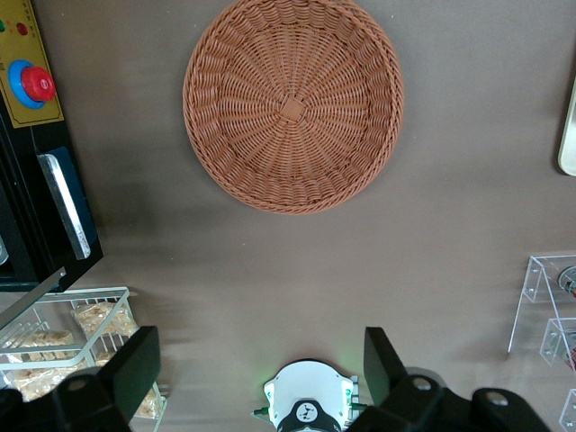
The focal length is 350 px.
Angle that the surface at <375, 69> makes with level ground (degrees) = 56°
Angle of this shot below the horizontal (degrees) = 66°
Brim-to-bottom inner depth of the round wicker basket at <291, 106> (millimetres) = 45mm
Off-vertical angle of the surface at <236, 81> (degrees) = 89°
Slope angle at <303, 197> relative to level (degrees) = 55°
